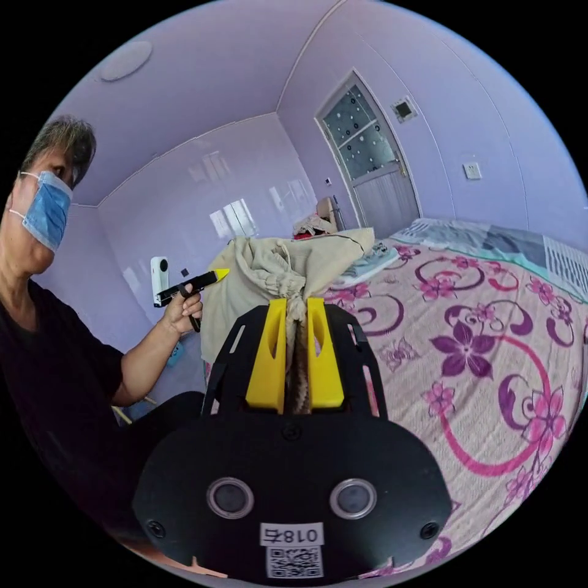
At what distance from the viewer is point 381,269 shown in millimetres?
598

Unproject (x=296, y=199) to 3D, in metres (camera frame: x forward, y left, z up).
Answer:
(2.093, -0.002, 1.345)

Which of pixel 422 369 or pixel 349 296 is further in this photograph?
pixel 349 296

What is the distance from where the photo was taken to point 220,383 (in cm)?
6.6

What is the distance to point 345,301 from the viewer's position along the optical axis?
21.27 inches

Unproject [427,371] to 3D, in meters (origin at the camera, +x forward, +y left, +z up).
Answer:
(0.241, -0.235, -0.127)

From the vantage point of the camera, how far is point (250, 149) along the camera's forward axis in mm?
1664

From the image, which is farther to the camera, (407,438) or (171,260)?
(171,260)

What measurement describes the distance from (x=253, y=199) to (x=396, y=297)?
2.112 m

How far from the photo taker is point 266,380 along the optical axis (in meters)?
0.067

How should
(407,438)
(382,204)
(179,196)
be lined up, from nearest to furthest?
(407,438) < (382,204) < (179,196)

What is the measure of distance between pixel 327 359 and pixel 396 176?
1.522 m

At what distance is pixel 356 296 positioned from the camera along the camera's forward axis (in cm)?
53.5

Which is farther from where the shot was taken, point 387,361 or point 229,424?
point 387,361

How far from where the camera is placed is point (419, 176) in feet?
2.633

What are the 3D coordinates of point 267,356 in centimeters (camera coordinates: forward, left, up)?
(7.7, 1.3, -2.6)

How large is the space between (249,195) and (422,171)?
6.157 ft

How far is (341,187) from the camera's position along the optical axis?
1.594 m

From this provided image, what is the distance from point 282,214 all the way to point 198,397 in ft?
7.250

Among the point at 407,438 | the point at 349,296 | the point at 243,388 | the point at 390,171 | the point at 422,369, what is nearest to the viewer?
the point at 407,438

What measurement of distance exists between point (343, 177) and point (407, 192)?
0.754 metres

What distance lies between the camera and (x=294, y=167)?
191.9cm

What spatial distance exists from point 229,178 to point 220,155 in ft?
1.201
